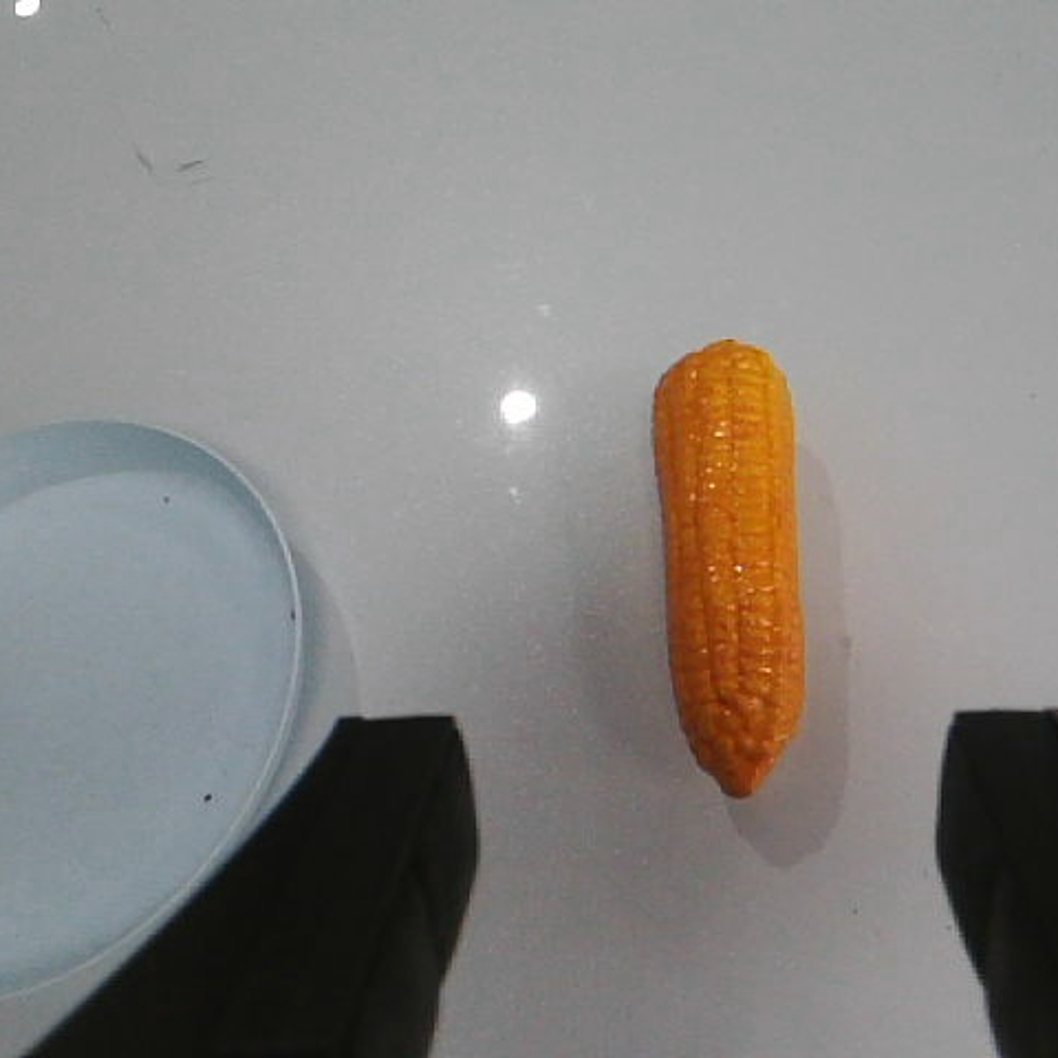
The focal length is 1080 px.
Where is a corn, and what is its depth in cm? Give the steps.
Location: (730, 563)
Endpoints: (720, 342), (740, 796)
Size in the image = √((740 - 720)² + (796 - 342)²) = 454 px
Actual size ≈ 13.5 cm
Distance = focal length × actual size / size in the image = 1080 × 13.5 / 454 = 32.1 cm
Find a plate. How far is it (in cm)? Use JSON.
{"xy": [115, 660], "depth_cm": 36.0}
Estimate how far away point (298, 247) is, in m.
0.423
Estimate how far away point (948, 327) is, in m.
0.374
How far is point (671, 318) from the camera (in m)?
0.389
